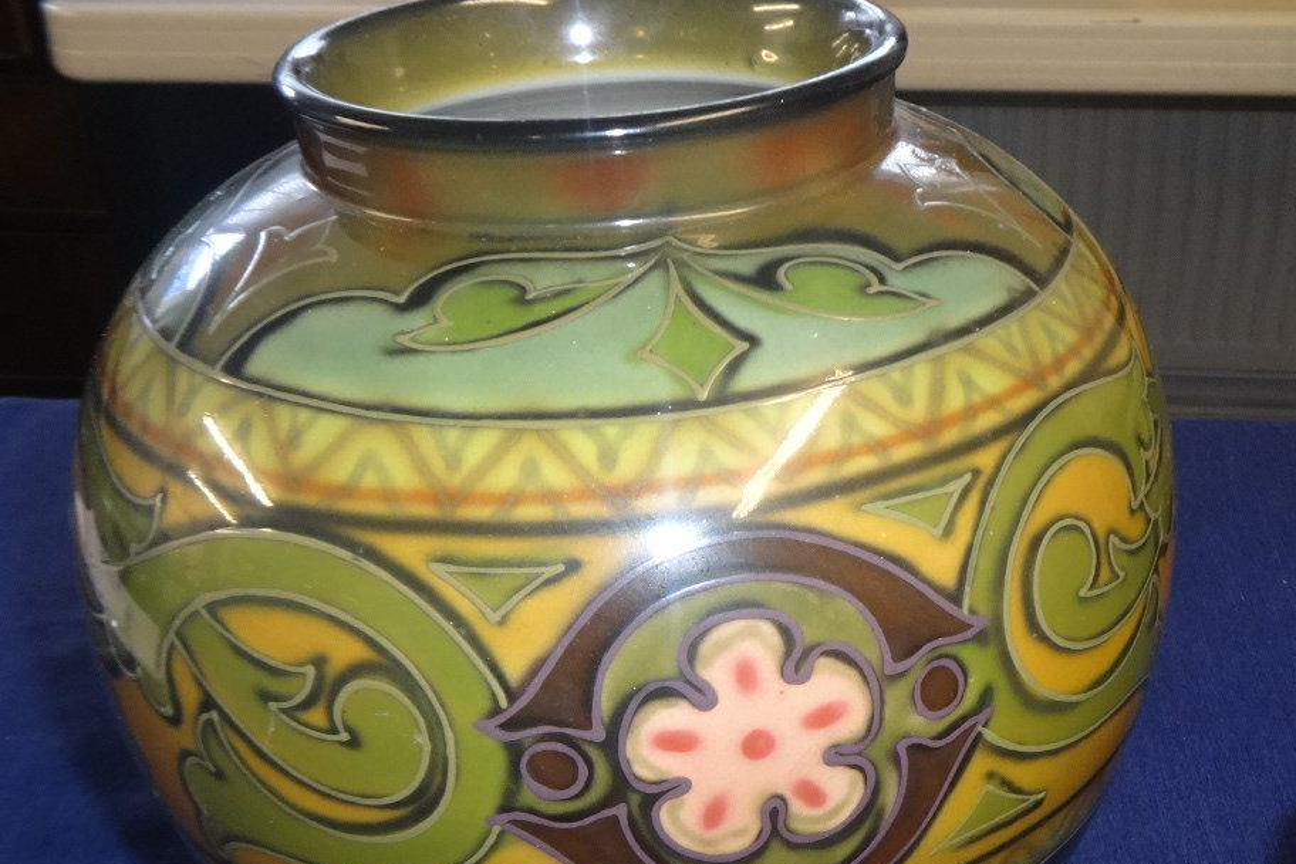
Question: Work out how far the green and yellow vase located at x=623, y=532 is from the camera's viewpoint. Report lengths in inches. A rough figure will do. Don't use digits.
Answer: Eighteen inches.

